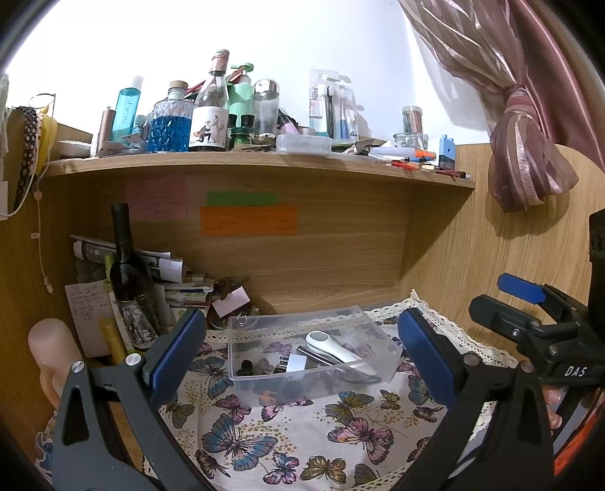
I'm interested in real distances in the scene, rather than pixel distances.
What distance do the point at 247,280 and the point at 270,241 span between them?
10.3 cm

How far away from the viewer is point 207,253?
0.469 metres

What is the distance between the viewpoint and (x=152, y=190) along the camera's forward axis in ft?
1.307

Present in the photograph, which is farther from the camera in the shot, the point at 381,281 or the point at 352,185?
the point at 381,281

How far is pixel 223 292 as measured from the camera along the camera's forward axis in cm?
41.9

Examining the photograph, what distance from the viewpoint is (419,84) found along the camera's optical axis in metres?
0.513

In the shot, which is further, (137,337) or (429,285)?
(429,285)

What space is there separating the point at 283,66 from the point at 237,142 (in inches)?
12.52

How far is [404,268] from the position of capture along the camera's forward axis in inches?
24.35

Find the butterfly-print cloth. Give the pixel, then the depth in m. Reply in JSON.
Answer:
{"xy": [272, 442], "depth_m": 0.217}

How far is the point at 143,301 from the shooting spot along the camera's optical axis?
0.891 ft

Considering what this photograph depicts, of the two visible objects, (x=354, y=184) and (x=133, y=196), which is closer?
(x=133, y=196)

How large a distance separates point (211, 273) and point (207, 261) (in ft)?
0.093

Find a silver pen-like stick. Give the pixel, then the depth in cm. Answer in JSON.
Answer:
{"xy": [314, 355], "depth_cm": 39.2}

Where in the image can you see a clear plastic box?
[242,342]

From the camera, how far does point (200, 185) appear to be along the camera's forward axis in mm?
431

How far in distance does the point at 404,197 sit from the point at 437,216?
119 mm

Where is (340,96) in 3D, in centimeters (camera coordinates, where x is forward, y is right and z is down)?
(42.6, 8.2, -31.9)

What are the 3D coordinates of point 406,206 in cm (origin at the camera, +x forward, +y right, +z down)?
(58.9, 28.7, -10.3)

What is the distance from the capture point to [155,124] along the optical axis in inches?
9.09

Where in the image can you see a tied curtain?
(522, 125)

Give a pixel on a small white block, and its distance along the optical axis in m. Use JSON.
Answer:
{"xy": [296, 363], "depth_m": 0.338}

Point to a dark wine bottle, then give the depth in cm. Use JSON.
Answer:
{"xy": [129, 280], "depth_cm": 25.9}
